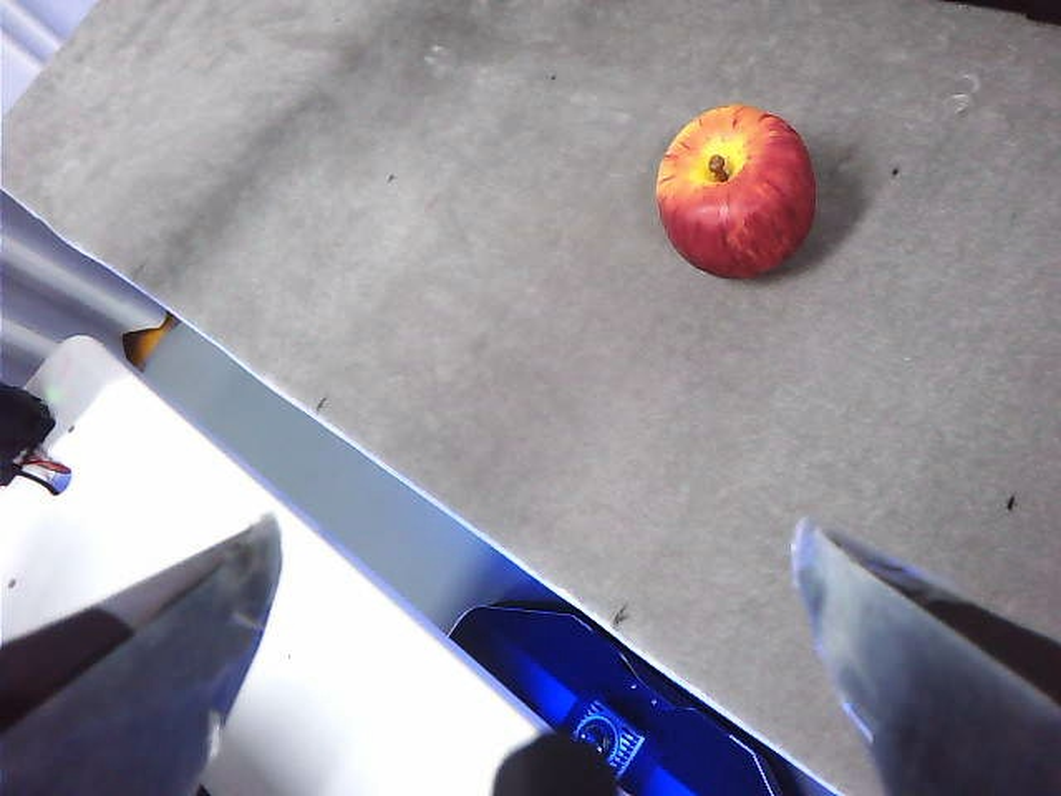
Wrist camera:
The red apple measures 6.8 cm across.
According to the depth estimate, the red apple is 32.1 cm from the camera.
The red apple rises 6.6 cm from the table.
